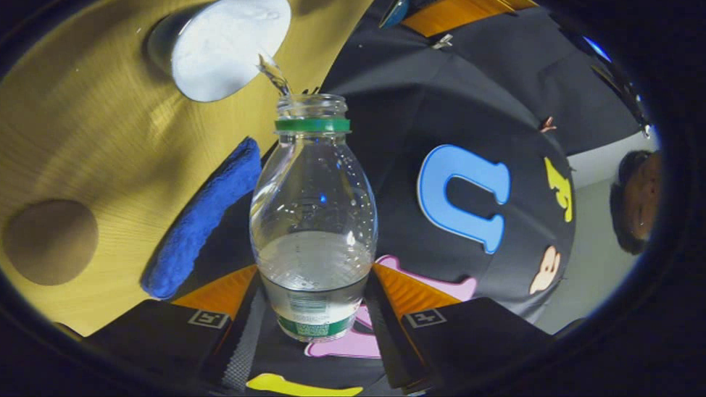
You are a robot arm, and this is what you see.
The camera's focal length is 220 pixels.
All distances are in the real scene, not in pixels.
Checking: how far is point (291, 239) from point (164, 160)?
148 mm
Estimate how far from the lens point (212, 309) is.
72 mm
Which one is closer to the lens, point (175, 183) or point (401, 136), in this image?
Point (175, 183)
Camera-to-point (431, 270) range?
480 mm
